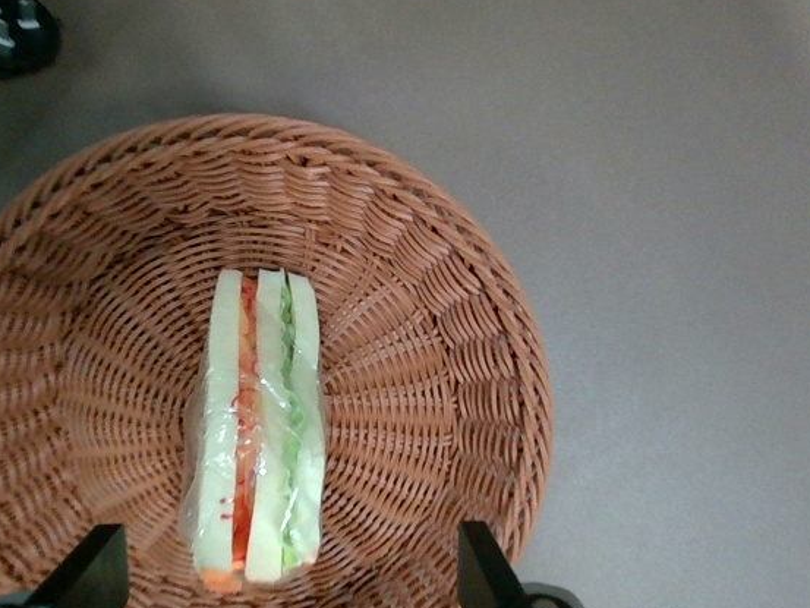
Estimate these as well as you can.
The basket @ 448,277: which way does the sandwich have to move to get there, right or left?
Right

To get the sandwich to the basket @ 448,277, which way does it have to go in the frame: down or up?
Up

